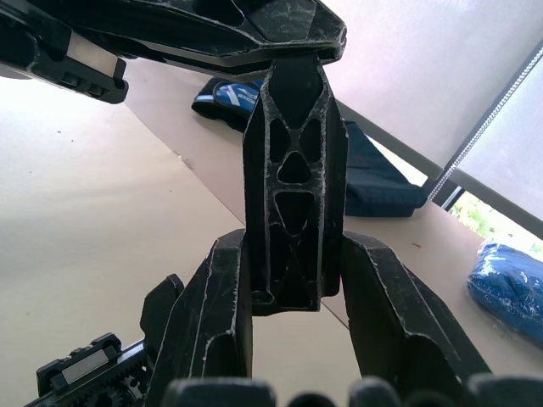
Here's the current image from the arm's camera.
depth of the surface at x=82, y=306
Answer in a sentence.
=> It's about 243 millimeters away.
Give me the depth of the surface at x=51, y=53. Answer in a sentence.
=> It's 88 millimeters away.
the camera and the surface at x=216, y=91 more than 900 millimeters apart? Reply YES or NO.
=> NO
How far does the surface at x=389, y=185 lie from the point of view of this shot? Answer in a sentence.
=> The surface at x=389, y=185 sits about 515 millimeters away.
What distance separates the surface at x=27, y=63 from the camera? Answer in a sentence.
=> That's 90 millimeters.
